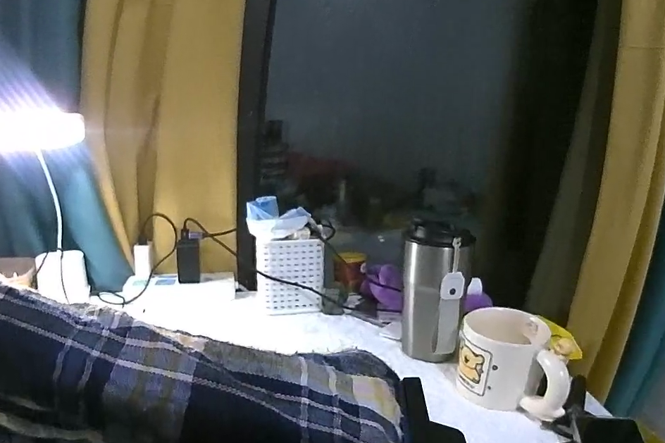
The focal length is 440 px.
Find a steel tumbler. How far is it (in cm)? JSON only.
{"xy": [437, 294], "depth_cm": 49.7}
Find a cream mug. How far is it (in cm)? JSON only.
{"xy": [504, 364], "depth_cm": 42.5}
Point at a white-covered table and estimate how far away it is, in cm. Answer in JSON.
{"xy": [253, 322], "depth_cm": 61.3}
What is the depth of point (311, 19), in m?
0.631
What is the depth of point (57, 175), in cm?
51.3
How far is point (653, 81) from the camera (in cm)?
54.9
